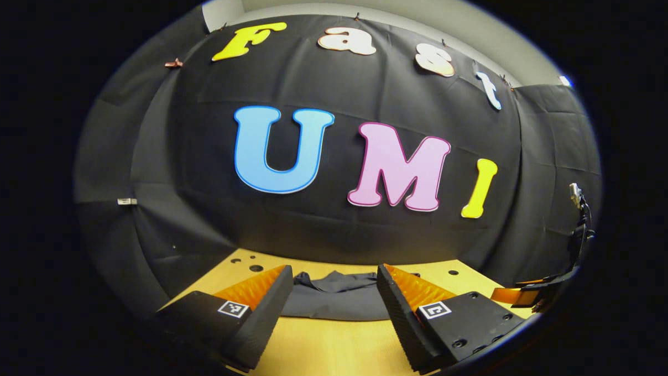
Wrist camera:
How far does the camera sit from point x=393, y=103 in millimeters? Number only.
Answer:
534
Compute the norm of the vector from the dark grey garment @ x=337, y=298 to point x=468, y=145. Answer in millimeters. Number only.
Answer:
804
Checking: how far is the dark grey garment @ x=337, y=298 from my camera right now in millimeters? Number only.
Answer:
446
